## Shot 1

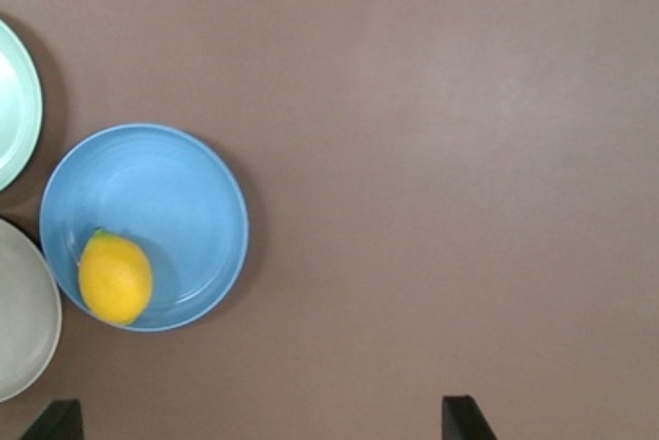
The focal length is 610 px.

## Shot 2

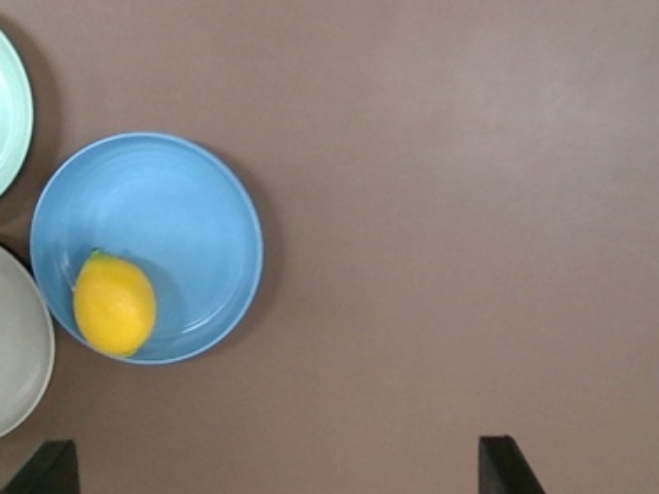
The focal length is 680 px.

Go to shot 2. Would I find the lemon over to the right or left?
Left.
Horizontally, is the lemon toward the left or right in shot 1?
Left.
